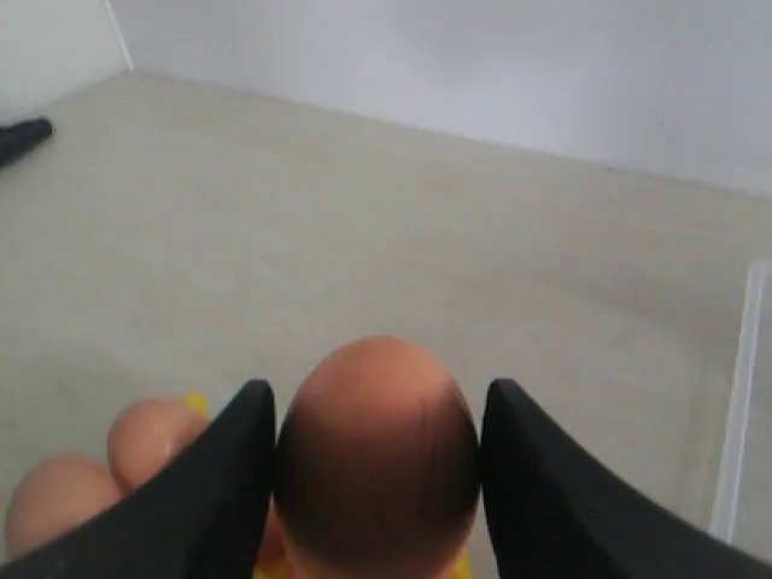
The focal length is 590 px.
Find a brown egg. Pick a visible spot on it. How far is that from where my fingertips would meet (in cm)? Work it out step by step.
Where the fingertips would meet: pixel (381, 423), depth ≈ 12.0 cm
Brown egg: pixel (376, 489), depth ≈ 9.6 cm
Forward = object depth - fingertip depth = 9.6 - 12.0 = -2.4 cm
Right of the fingertips ≈ -0.1 cm
Down from the fingertips ≈ 0.4 cm
Straight-line distance = sqrt(forward^2 + right^2 + down^2) = sqrt((-2.4)^2 + (-0.1)^2 + 0.4^2) = 2.4 cm
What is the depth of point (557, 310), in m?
0.37
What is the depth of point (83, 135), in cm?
68.4
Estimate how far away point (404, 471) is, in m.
0.10
